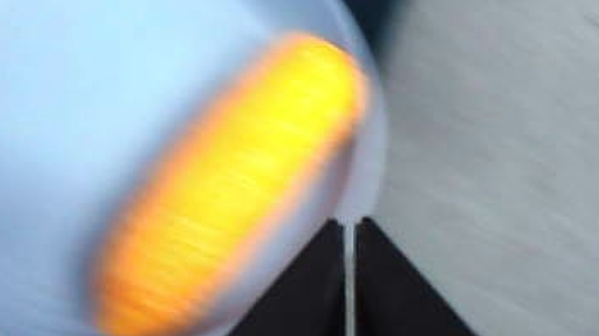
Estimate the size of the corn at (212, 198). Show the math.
Physical size ~ 14.1 cm
Edge pixels: (104, 333), (335, 48)
Size in pixels = sqrt((335 - 104)**2 + (333 - 48)**2) = 367 px
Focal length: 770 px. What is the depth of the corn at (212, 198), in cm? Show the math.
Distance from the camera = focal length * physical size / size in pixels = 770 * 14.1 / 367 = 29.6 cm
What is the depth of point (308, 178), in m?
0.33
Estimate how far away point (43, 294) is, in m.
0.29
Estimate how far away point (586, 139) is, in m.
0.39
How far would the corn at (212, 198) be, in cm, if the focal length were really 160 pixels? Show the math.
Distance from the camera = focal length * physical size / size in pixels = 160 * 14.1 / 367 = 6.1 cm
